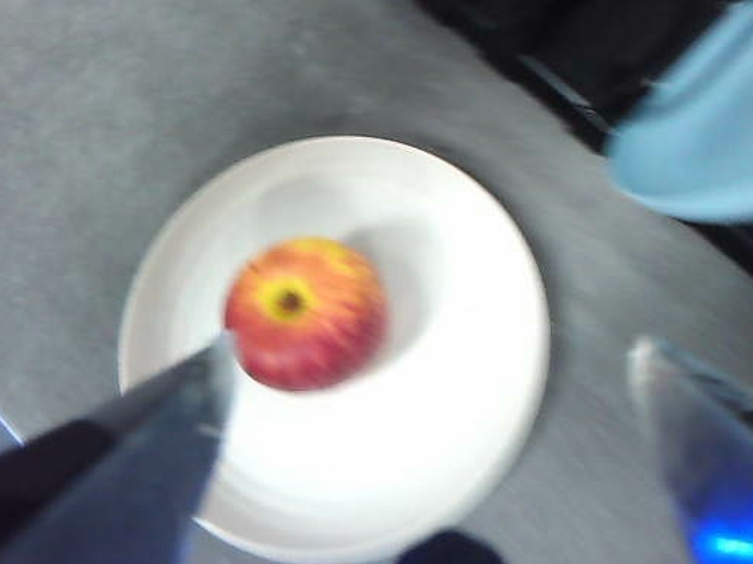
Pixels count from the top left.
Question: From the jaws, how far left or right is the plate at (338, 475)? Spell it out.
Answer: Five centimetres left.

